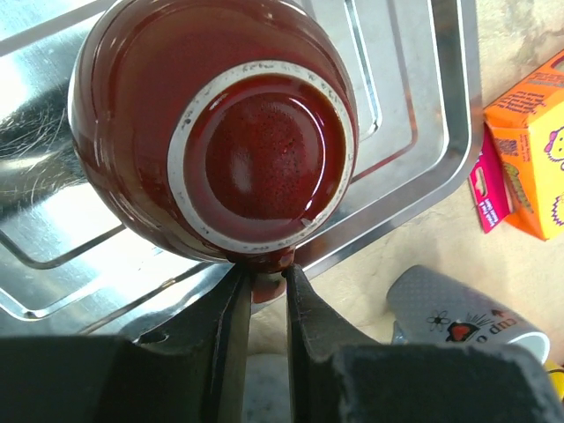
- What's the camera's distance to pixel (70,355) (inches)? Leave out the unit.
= 1.3
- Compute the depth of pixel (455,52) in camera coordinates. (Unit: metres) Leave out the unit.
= 0.192
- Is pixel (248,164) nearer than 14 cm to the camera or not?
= yes
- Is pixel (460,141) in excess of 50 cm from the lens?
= no
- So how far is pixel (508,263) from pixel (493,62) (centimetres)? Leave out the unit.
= 18.8
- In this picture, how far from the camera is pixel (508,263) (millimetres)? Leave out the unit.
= 315
